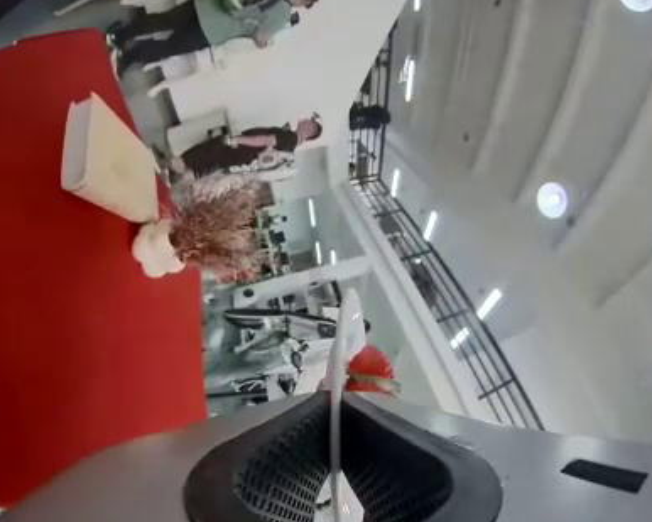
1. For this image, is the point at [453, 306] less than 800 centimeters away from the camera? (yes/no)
Yes.
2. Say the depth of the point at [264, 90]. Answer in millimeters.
2429 millimeters.
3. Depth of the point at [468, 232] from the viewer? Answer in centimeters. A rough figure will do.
447 centimeters.
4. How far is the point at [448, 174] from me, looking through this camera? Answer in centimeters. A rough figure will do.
515 centimeters.
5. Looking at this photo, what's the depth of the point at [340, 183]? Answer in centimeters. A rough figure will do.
534 centimeters.
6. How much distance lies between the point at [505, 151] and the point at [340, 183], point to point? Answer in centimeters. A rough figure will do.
340 centimeters.
